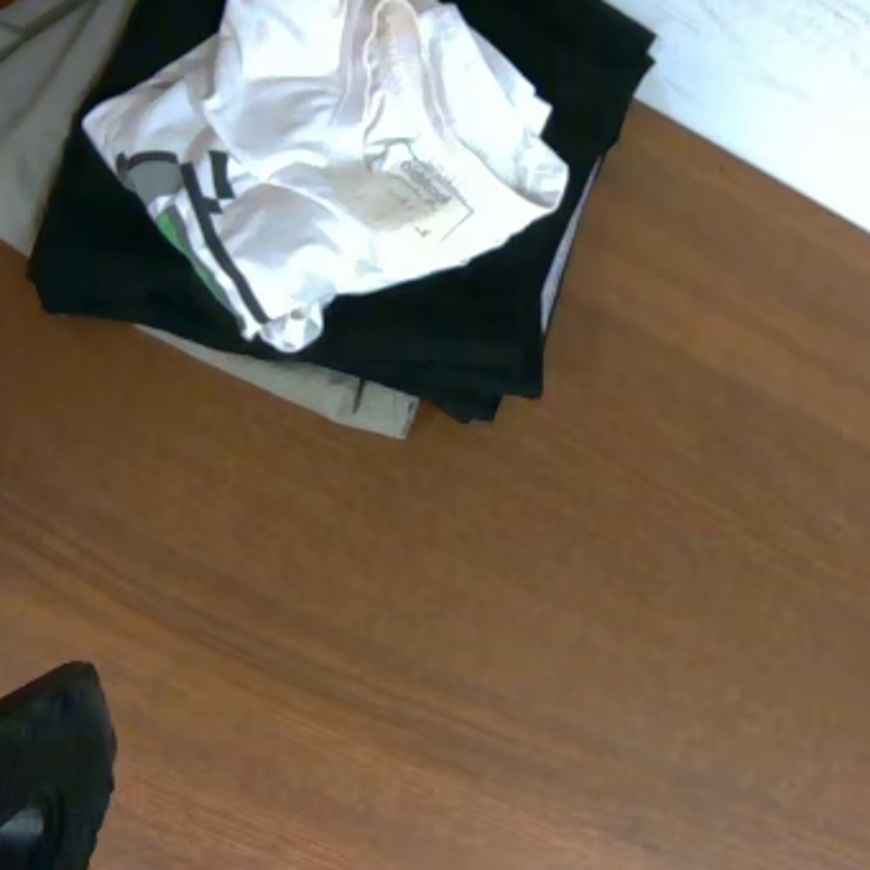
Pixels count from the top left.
Where do I need to move, side to side and up and down, to be pointing at the white cloth at x=338, y=164?
(1) 9.0 cm left; 0.2 cm up
(2) 9.0 cm right; 0.2 cm up
(1) 9.0 cm left; 0.2 cm up
Along the line the hand is pointing, how far ahead of the fingertips does the white cloth at x=338, y=164 lie?
(1) 152.0 cm
(2) 35.4 cm
(3) 17.1 cm
(4) 73.3 cm
(2) 35.4 cm
